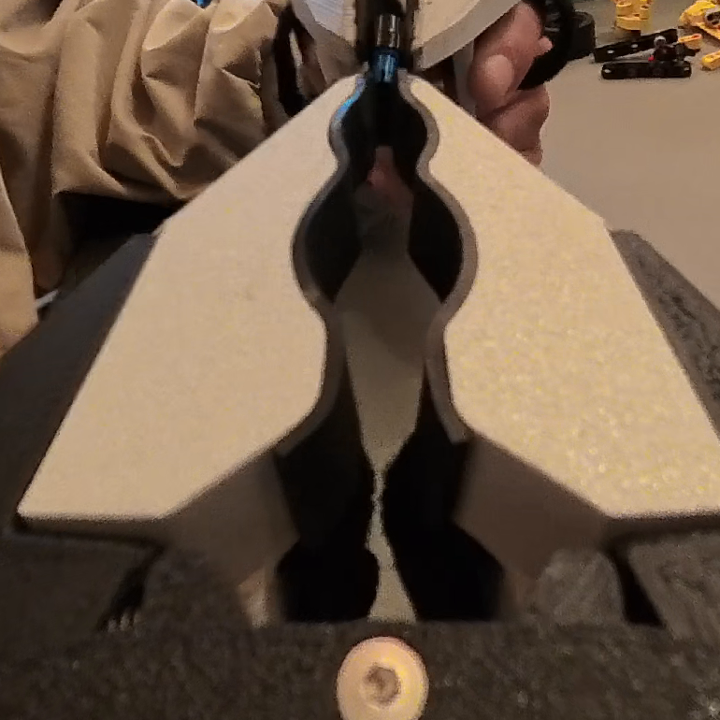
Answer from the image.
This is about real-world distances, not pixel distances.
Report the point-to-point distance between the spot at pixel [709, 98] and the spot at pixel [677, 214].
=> The spot at pixel [709, 98] and the spot at pixel [677, 214] are 129 mm apart.
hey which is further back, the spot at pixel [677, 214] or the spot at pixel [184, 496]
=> For the spot at pixel [677, 214] versus the spot at pixel [184, 496], the deeper object is the spot at pixel [677, 214].
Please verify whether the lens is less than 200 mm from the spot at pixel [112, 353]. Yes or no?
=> yes
